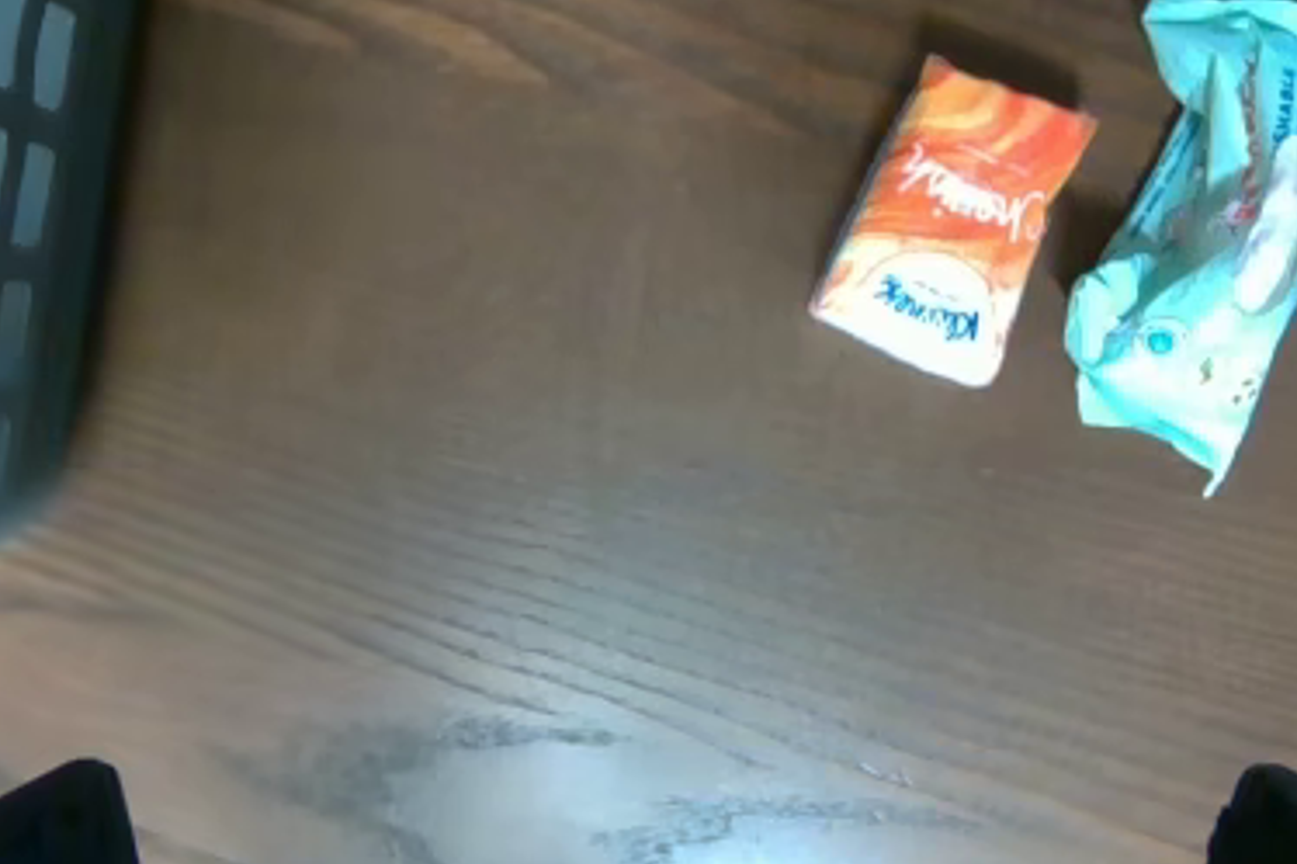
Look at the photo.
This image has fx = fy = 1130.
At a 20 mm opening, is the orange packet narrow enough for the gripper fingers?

No

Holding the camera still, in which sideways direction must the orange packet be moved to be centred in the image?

Left

